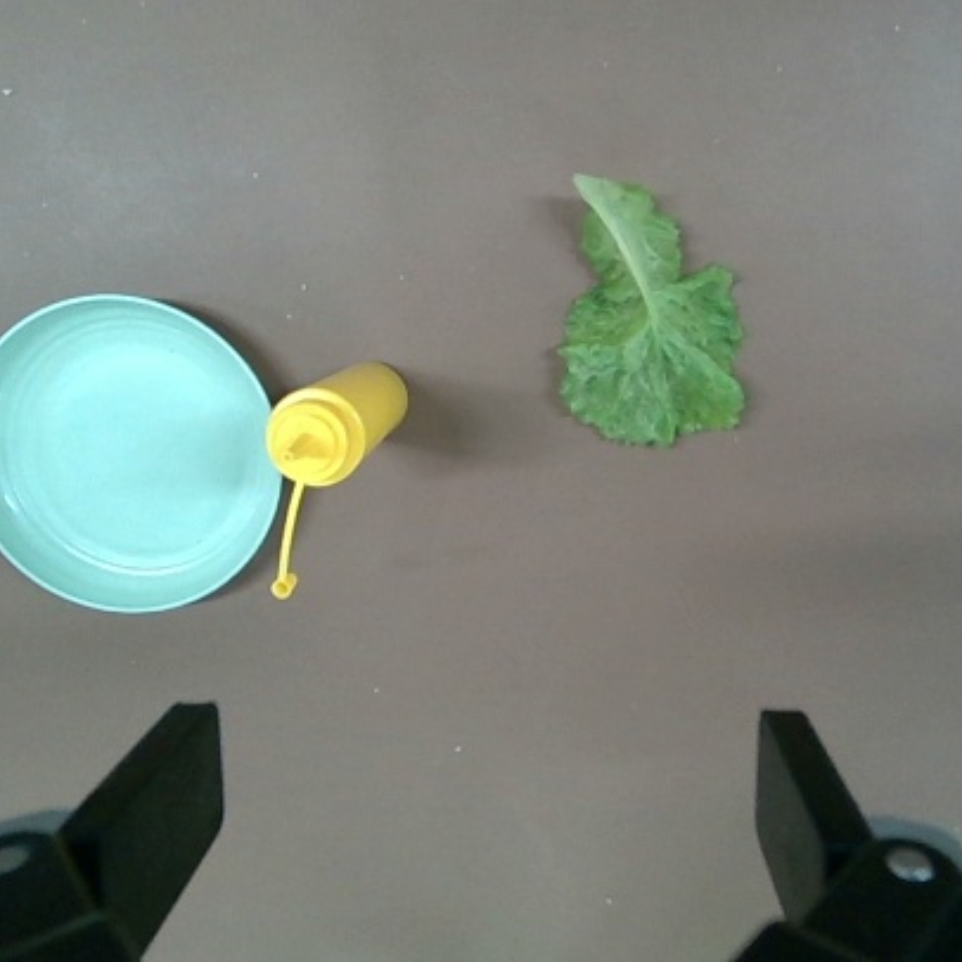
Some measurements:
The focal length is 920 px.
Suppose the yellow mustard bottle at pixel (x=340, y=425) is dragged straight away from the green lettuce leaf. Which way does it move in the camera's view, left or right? left
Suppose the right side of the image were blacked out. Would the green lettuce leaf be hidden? yes
